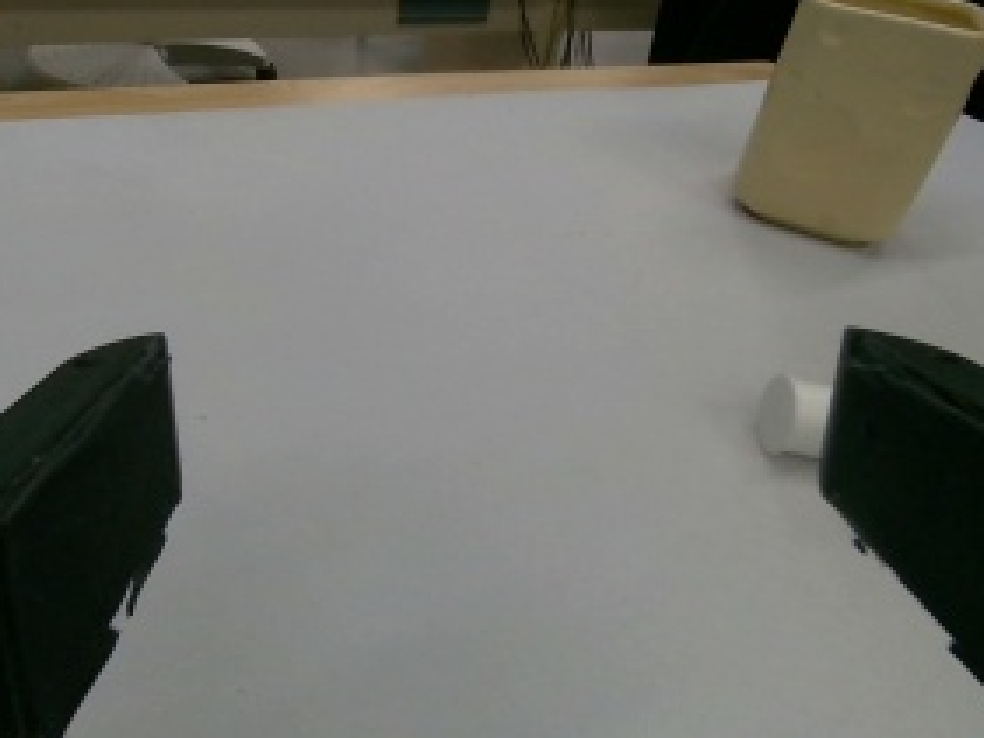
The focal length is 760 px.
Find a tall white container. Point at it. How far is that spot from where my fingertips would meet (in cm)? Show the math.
Where the fingertips would meet: pixel (482, 372), depth ~ 11.4 cm
Tall white container: pixel (887, 50), depth ~ 33.2 cm
Forward = object depth - fingertip depth = 33.2 - 11.4 = 21.8 cm
Right of the fingertips ~ 19.7 cm
Down from the fingertips ~ -12.7 cm
Total distance = sqrt(forward**2 + right**2 + down**2) = sqrt(21.8**2 + 19.7**2 + (-12.7)**2) = 32.0 cm
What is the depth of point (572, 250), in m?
0.355
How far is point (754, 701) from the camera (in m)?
0.186
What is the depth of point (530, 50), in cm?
170.6
